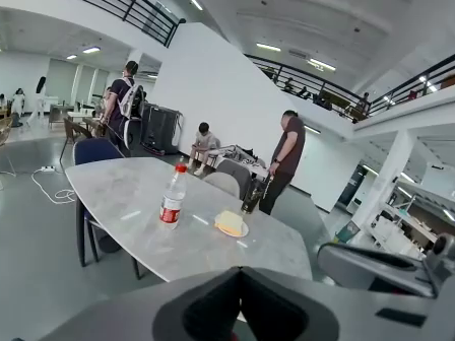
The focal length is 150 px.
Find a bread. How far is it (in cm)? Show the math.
Location: (231, 224)
Endpoints: (218, 216), (241, 228)
Span in the image = sqrt((241 - 218)**2 + (228 - 216)**2) = 26 px
Real span ~ 11.5 cm
Depth = focal length * real span / span in the image = 150 * 11.5 / 26 = 66.3 cm
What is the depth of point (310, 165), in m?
4.749
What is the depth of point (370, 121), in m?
2.650
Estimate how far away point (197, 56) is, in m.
2.889
